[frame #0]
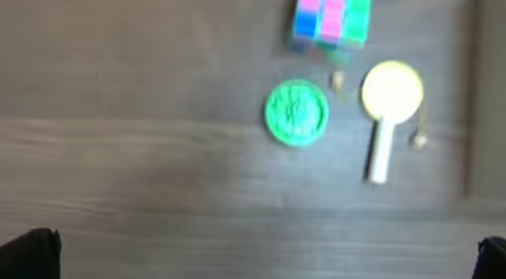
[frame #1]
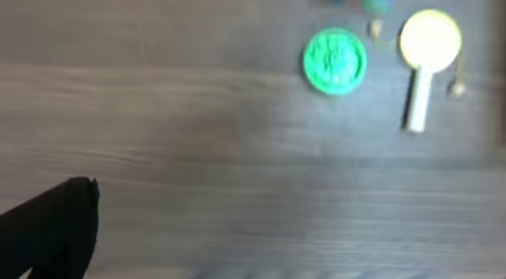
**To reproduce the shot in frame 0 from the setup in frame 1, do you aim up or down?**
up

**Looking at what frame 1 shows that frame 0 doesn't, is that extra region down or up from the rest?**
down

